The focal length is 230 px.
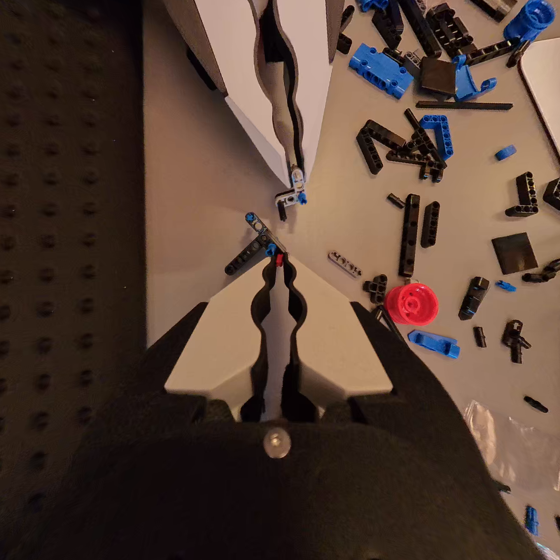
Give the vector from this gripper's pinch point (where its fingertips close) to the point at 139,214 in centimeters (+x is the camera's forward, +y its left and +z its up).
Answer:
(1.9, 10.3, 3.3)

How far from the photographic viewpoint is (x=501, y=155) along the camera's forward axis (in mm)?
211

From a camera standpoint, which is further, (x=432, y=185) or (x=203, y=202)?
(x=432, y=185)

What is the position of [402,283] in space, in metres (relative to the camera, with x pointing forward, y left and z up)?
(0.191, -0.100, -0.002)

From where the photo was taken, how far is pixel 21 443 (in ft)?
0.439

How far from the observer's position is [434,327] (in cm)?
18.8

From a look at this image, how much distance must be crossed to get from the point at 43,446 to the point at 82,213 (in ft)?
0.464

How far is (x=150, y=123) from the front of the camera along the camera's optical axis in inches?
7.44

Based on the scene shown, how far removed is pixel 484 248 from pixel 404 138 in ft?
0.389

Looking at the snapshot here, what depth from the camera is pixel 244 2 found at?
11.4cm

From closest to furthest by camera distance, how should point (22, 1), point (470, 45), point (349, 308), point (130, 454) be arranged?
point (130, 454) → point (349, 308) → point (22, 1) → point (470, 45)

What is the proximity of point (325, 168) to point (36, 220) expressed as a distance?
0.208m

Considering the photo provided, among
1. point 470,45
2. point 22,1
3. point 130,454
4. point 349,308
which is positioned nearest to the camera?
point 130,454

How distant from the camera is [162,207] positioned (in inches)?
7.13

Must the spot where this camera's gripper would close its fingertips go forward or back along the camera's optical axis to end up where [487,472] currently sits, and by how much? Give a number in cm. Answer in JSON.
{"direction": "back", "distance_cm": 10.4}

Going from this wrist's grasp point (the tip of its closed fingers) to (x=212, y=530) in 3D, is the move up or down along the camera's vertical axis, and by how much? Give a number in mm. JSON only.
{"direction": "down", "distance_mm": 56}

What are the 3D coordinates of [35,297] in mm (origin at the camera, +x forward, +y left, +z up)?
(145, 151, -11)

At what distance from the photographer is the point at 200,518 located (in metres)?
0.040

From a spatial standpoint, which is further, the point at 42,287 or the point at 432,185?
the point at 432,185

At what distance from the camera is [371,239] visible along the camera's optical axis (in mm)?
194

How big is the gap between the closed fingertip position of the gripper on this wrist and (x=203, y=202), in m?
0.083

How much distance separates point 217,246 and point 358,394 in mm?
148

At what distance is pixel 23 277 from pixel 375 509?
0.685ft

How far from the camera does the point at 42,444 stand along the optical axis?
5.30 inches

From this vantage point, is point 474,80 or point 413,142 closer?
point 413,142

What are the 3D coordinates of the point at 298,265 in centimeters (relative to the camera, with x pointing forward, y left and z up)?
(11.9, -0.9, 0.7)

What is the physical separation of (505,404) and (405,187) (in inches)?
7.54
